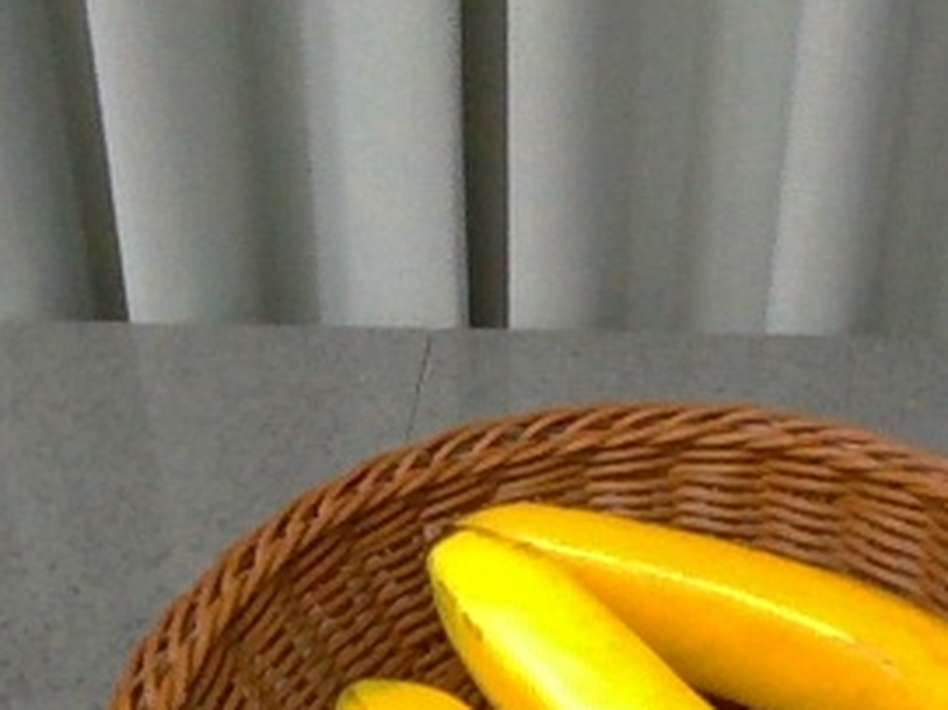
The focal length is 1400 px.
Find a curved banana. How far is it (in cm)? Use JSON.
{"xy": [767, 631], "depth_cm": 36.5}
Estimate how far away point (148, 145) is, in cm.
60.1
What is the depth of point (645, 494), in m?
0.419
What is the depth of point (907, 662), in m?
0.347
